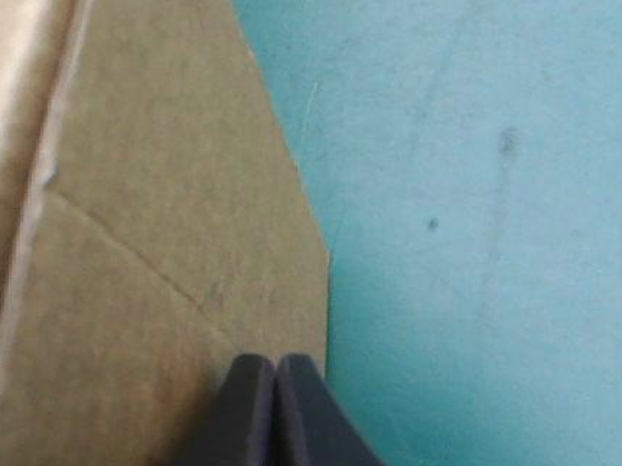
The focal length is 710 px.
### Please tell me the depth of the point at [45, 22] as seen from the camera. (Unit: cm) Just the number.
7.3

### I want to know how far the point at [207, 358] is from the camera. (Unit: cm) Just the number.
11.5

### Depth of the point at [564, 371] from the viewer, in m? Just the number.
0.235

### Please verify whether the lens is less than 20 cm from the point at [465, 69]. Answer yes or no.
No.

